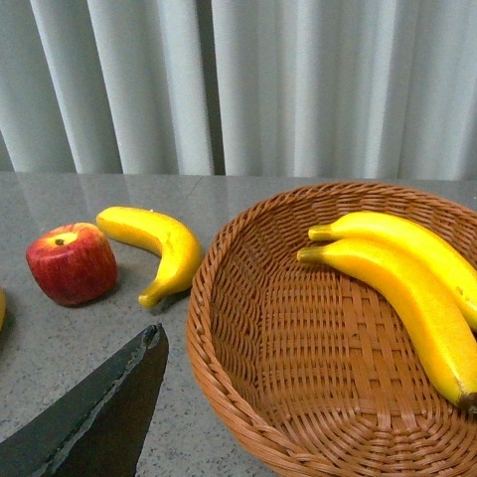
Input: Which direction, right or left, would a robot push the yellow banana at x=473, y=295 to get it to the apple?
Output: left
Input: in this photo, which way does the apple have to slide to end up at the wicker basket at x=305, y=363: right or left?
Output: right
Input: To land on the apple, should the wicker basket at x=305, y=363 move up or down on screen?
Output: up
